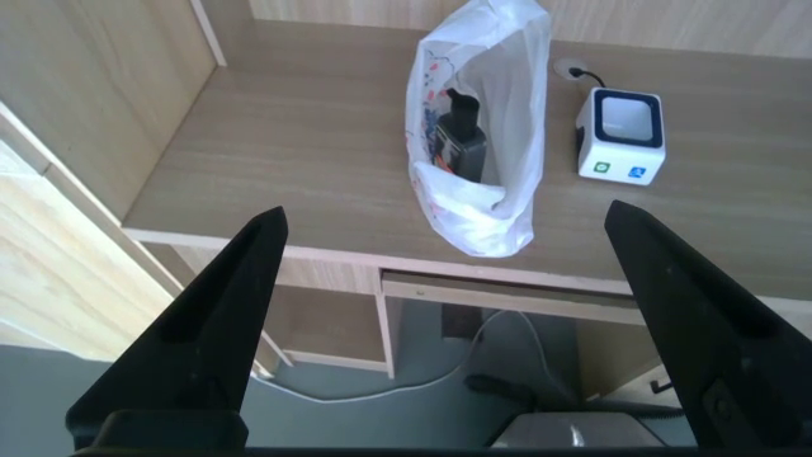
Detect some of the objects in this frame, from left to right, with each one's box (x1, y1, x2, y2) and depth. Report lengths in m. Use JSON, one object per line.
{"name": "white plastic bag", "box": [405, 0, 551, 258], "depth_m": 0.625}
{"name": "black bottle", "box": [434, 89, 486, 183], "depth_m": 0.474}

